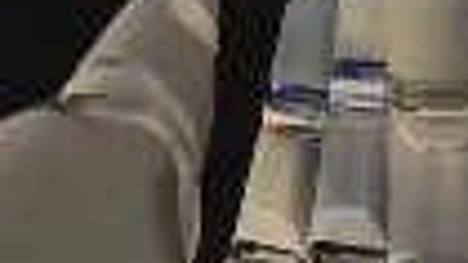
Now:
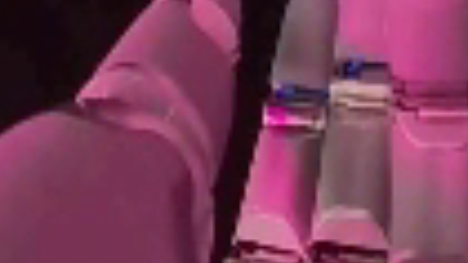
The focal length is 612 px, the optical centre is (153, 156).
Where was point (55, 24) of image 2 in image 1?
out of view
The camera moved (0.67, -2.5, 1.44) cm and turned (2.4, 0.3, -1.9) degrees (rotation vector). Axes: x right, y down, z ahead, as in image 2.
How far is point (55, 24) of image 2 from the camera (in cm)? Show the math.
Match in image 1: out of view, so can't triangulate
Depth: about 74.2 cm
